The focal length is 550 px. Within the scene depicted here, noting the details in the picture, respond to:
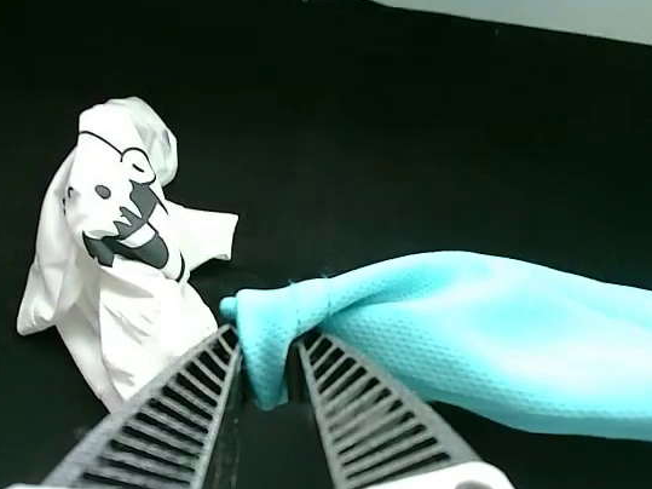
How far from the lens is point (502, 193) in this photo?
0.432m

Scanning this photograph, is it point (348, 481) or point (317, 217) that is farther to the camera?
point (317, 217)

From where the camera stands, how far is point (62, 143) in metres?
0.421

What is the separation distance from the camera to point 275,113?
17.45 inches

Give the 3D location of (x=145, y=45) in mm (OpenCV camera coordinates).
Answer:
(-142, -156, 435)

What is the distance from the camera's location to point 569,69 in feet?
1.466

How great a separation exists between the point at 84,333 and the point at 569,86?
406mm

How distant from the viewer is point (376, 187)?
1.416 ft

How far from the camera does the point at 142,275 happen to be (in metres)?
0.324

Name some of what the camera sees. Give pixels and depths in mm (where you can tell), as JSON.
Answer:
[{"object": "crumpled white shirt", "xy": [119, 260], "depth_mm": 319}, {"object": "turquoise shirt", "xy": [492, 333]}]

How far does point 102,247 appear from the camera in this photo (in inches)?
12.29

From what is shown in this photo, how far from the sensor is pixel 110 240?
31.3cm

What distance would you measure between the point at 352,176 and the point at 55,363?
25.6cm

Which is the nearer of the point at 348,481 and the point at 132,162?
the point at 348,481

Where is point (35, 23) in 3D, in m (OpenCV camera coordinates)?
(-0.225, -0.171, 0.428)

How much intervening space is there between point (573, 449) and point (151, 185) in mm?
322

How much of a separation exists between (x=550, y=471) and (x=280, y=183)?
27.6cm

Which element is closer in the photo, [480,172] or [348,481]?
[348,481]
